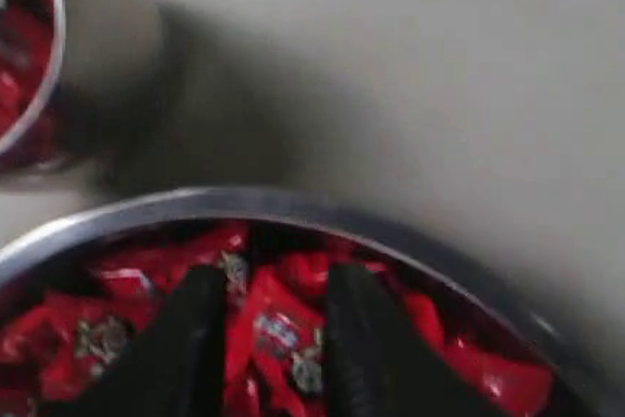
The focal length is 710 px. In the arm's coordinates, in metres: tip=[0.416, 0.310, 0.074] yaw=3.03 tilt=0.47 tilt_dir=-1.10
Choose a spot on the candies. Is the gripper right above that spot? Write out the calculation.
Candies: pixel (499, 380)
Where the gripper would land: (342, 254)
Offset right in the picture ≈ 0.039 m
Offset up in the picture ≈ -0.027 m
Picture right, in the arm's axes = (cos(yaw), sin(yaw)) = (cos(3.03), sin(3.03)) = (-0.994, 0.111)
Picture up, in the arm's axes = (-sin(yaw), cos(yaw)) = (-0.111, -0.994)
Move = offset right × picture right + offset up × picture up = 0.039 × (-0.994, 0.111) + (-0.027) × (-0.111, -0.994) = (-0.036, 0.031) m
Target = tip + move = (0.416, 0.310) + (-0.036, 0.031) = (0.380, 0.341) m
Distance to move = √((-0.036)² + 0.031²) = 0.048 m
Lined up (within 0.02 m)? 0.048 ≥ 0.02, so no
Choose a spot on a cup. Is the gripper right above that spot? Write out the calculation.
Cup: pixel (107, 41)
Where the gripper would land: (342, 254)
Offset right in the picture ≈ -0.051 m
Offset up in the picture ≈ 0.052 m
Picture right, in the arm's axes = (cos(yaw), sin(yaw)) = (cos(3.03), sin(3.03)) = (-0.994, 0.111)
Picture up, in the arm's axes = (-sin(yaw), cos(yaw)) = (-0.111, -0.994)
Move = offset right × picture right + offset up × picture up = -0.051 × (-0.994, 0.111) + 0.052 × (-0.111, -0.994) = (0.045, -0.057) m
Target = tip + move = (0.416, 0.310) + (0.045, -0.057) = (0.461, 0.253) m
Distance to move = √(0.045² + (-0.057)²) = 0.073 m
Lined up (within 0.02 m)? 0.073 ≥ 0.02, so no
